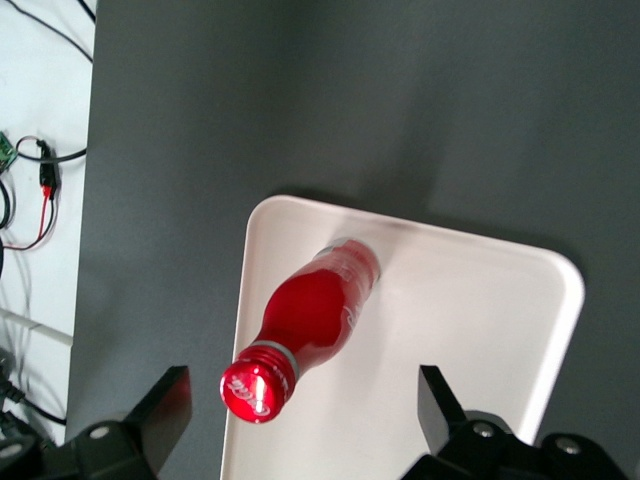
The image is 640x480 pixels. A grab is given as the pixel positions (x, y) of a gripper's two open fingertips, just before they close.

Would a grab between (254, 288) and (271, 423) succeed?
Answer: Yes

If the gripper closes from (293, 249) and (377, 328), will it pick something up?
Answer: No

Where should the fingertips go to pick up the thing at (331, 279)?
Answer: [[248, 309], [332, 379]]

